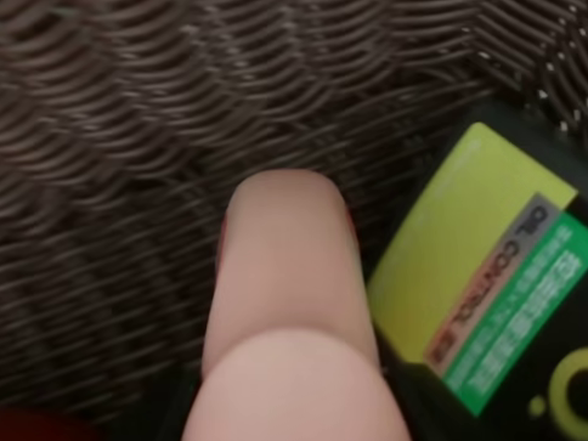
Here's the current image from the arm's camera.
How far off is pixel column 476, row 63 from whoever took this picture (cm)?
20.8
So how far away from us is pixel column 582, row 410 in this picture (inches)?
5.2
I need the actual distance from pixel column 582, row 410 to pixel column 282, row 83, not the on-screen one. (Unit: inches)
4.5
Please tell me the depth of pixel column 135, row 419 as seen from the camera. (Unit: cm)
10.0
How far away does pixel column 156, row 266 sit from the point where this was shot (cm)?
21.8
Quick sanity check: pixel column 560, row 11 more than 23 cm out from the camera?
no
